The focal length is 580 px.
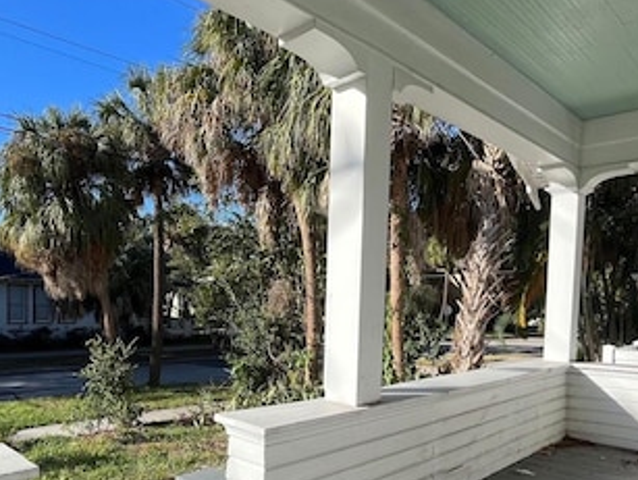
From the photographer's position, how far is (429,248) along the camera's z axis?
8922 millimetres

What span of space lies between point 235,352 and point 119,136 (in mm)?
4811

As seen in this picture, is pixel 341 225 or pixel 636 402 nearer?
pixel 341 225

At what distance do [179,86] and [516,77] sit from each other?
5.43 metres

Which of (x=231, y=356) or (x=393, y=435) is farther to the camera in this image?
(x=231, y=356)

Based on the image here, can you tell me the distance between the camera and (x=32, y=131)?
10.6 m

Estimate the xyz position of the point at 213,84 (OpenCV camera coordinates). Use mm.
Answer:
(-1531, -2145, 8494)

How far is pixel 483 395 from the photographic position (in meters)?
4.23

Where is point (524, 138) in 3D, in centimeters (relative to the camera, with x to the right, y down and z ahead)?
(162, -77, 488)

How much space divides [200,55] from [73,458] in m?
5.91

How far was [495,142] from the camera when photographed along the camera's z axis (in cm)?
489

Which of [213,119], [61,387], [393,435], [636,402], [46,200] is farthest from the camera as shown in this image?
[61,387]

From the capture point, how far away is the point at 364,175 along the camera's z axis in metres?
3.15

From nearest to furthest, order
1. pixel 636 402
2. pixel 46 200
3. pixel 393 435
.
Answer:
pixel 393 435 < pixel 636 402 < pixel 46 200

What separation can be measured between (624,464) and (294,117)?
15.9ft

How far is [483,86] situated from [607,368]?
299cm

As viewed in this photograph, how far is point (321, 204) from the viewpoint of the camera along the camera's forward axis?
752cm

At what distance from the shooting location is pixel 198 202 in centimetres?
1266

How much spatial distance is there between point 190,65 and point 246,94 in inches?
57.1

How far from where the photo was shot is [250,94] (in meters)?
7.82

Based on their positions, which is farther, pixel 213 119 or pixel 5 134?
pixel 5 134

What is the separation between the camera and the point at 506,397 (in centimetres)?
456

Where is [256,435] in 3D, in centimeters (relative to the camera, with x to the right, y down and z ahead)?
(-30, 92, 258)
